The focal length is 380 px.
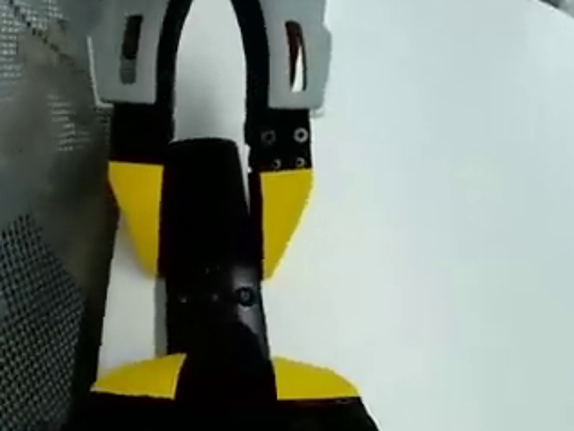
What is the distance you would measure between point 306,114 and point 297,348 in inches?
3.78

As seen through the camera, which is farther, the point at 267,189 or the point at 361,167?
the point at 361,167

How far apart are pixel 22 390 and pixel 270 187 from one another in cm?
13.6

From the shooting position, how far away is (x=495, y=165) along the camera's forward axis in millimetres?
250

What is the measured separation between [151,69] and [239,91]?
109mm

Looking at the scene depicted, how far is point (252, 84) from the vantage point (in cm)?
14.9

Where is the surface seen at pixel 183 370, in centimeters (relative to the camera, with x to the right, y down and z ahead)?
(-2.6, 4.2, 9.5)

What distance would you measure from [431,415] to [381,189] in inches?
4.88

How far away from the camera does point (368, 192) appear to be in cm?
20.9

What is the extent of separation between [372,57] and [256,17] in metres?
0.18

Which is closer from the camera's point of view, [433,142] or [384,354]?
[384,354]

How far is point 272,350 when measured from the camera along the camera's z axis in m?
0.15

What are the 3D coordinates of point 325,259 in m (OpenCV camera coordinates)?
(0.018, 0.021, 0.181)

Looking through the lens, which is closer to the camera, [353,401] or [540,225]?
[353,401]

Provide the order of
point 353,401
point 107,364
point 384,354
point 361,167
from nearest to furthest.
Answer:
point 353,401
point 107,364
point 384,354
point 361,167

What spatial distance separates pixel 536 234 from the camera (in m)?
0.22

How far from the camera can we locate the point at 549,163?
0.27m

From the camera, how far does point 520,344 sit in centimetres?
17.6

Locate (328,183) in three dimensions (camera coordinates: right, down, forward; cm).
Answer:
(2.3, -1.7, 20.7)

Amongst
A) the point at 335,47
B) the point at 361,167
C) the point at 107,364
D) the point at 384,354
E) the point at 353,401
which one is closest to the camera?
the point at 353,401

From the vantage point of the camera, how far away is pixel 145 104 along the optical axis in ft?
0.45

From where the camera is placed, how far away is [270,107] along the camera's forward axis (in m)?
0.14

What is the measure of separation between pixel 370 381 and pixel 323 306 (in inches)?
1.58
